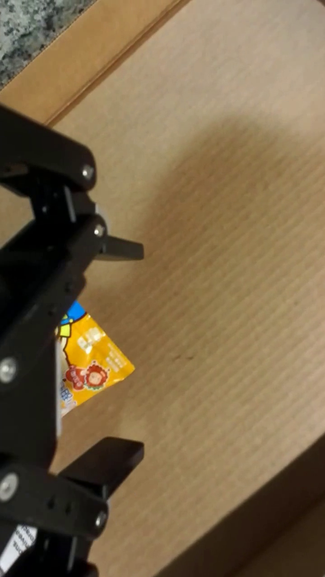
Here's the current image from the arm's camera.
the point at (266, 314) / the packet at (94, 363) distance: 119 mm
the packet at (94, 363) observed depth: 220 mm
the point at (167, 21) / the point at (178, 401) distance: 270 mm
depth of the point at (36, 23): 257 mm
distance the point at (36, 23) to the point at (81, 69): 66 mm
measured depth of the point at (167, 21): 240 mm
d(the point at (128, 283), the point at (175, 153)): 97 mm
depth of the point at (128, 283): 230 mm
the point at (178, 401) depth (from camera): 222 mm
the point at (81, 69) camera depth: 236 mm
